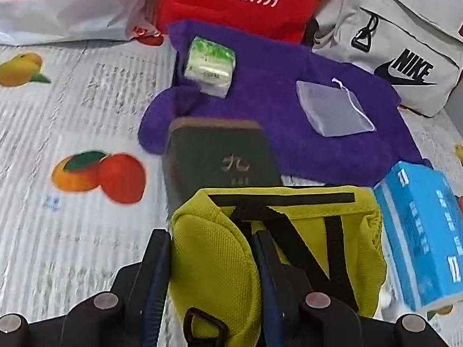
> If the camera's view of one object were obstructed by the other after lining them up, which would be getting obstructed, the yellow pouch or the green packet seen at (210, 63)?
the green packet
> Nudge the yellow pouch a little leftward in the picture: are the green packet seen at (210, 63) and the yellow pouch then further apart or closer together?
closer together
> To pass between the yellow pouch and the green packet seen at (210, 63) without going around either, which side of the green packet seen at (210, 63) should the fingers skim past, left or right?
right
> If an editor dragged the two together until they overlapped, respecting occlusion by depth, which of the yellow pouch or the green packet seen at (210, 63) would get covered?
the green packet
